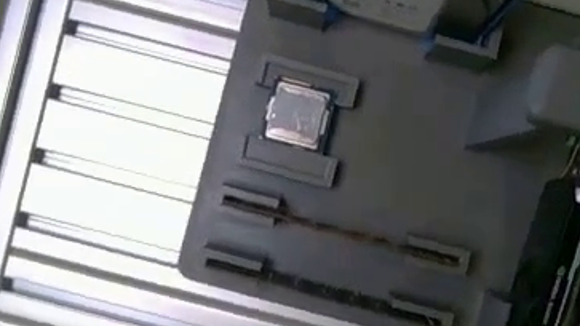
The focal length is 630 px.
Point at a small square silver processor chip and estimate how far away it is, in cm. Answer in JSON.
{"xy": [297, 115], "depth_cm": 35.3}
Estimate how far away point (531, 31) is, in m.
0.367
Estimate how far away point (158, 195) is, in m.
0.373
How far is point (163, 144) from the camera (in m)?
0.372
